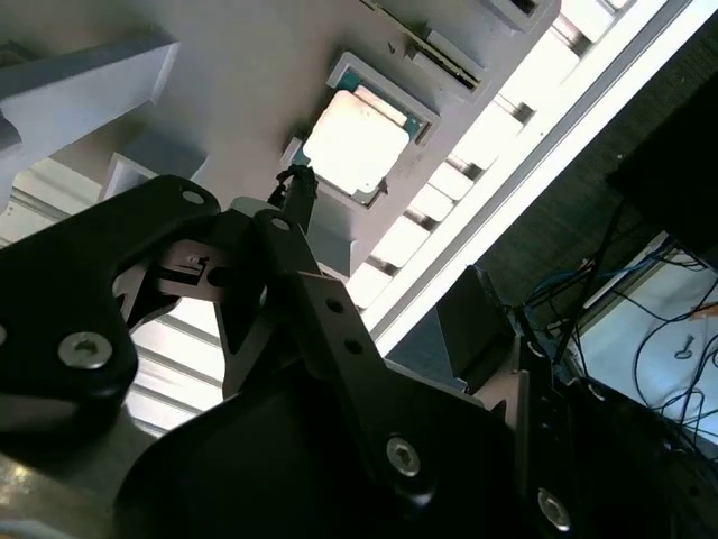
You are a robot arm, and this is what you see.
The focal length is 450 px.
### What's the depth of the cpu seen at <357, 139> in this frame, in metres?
0.219 m.

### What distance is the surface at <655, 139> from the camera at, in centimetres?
107.3 cm.

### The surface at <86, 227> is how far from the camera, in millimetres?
81 mm.

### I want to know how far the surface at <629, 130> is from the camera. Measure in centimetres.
107.5 cm.

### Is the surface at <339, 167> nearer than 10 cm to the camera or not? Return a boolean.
False

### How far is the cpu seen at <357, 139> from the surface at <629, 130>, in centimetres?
111.8 cm.

